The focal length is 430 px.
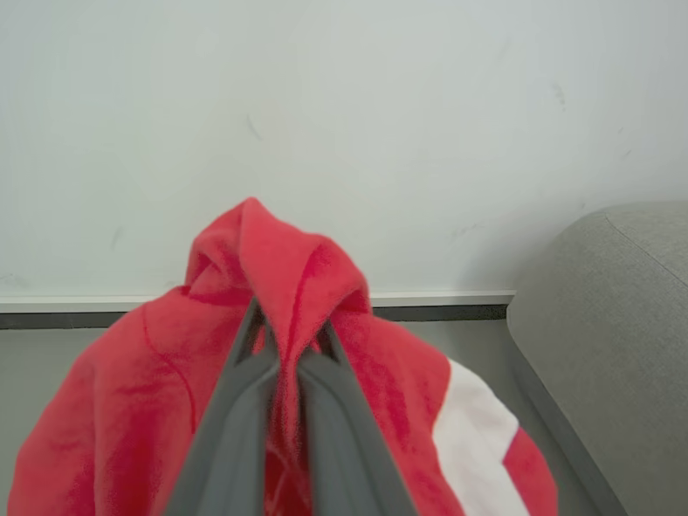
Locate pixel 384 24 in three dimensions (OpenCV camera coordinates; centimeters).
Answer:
(4.6, -27.0, 49.7)

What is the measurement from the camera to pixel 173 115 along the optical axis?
0.497 meters

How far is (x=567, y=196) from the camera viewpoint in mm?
729

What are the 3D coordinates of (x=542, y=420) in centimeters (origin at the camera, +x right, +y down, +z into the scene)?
(27.9, 23.2, 67.8)

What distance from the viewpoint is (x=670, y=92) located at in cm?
65.0

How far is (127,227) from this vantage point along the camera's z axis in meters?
0.576

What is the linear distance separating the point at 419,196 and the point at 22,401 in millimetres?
643

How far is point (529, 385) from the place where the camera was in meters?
0.687

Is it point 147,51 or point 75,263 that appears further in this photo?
point 75,263

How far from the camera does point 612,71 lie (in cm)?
60.7

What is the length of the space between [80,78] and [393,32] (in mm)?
368

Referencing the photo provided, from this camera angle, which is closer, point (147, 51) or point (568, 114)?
point (147, 51)

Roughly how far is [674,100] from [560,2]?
258 mm

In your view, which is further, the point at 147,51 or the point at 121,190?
the point at 121,190

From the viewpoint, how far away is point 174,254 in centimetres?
62.3

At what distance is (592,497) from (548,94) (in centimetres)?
51.2

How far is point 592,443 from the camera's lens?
0.553m

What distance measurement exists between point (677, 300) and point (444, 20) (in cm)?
38.4

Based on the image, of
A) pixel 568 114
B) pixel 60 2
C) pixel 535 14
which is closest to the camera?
pixel 60 2

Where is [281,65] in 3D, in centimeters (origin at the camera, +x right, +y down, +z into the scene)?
(-7.4, -22.9, 49.5)

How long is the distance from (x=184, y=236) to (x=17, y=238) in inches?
9.36

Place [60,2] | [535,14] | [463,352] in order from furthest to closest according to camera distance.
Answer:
[463,352], [535,14], [60,2]

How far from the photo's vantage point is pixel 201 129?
1.695 feet
